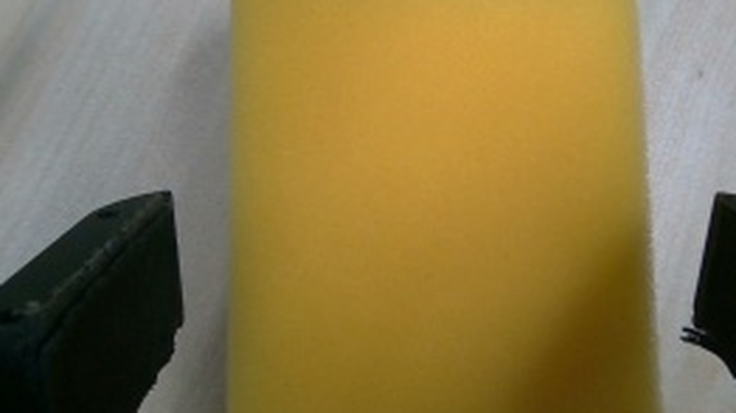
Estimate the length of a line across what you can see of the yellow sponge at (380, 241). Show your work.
Actual span ≈ 6.7 cm
Opposite edges: (234, 241), (647, 241)
Apparent span = 647 - 234 = 413 px
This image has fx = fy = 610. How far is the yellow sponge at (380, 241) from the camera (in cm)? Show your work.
Distance from the camera = focal length · actual span / apparent span = 610 · 6.7 / 413 = 9.9 cm
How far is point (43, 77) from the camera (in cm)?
12.4
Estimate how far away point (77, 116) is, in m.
0.124
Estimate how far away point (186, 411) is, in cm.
12.2
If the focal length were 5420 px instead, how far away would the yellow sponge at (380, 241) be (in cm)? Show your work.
Distance from the camera = focal length · actual span / apparent span = 5420 · 6.7 / 413 = 87.9 cm
